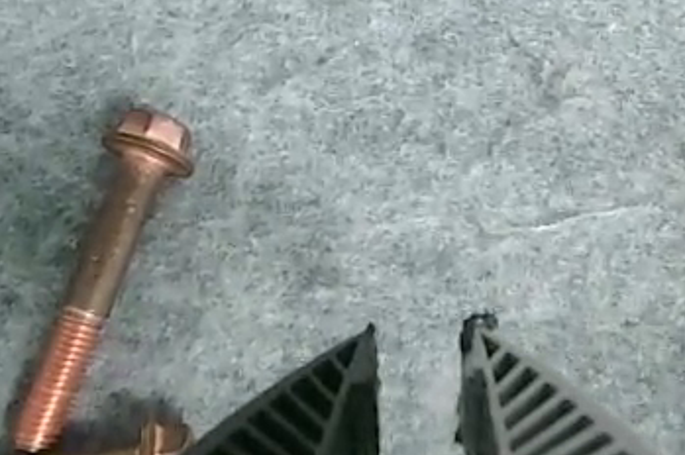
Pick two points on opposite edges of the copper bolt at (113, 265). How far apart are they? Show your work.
Physical size ≈ 6.8 cm
Opposite edges: (64, 424), (160, 115)
Size in the image = √((160 - 64)² + (424 - 115)²) = 324 px
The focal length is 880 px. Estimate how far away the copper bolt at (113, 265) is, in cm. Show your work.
Depth = focal length · physical size / size in the image = 880 · 6.8 / 324 = 18.5 cm
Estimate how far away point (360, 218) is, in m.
0.214
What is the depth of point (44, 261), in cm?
19.4
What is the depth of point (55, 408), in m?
0.181
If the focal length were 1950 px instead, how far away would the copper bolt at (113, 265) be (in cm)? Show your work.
Depth = focal length · physical size / size in the image = 1950 · 6.8 / 324 = 40.9 cm
